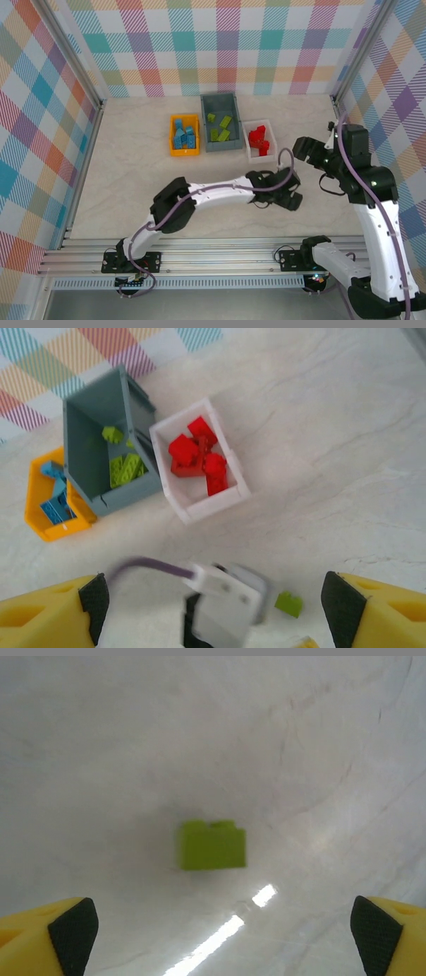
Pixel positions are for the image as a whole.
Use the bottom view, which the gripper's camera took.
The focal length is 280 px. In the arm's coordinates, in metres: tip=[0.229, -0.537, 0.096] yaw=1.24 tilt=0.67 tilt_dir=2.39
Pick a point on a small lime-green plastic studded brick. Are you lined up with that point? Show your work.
Small lime-green plastic studded brick: at (210, 844)
Spot straight below the gripper: (186, 887)
Error right in the image ≈ 0.006 m
Error up in the image ≈ 0.023 m
Image right, in the arm's axes = (cos(yaw), sin(yaw)) = (cos(1.24), sin(1.24)) = (0.325, 0.946)
Image up, in the arm's axes = (-sin(yaw), cos(yaw)) = (-0.946, 0.325)
Move = error right × image right + error up × image up = 0.006 × (0.325, 0.946) + 0.023 × (-0.946, 0.325) = (-0.020, 0.013) m
Goal = tip + move = (0.229, -0.537) + (-0.020, 0.013) = (0.209, -0.524) m
Distance to move = √((-0.020)² + 0.013²) = 0.024 m
Lined up (within 0.02 m)? 0.024 ≥ 0.02, so no
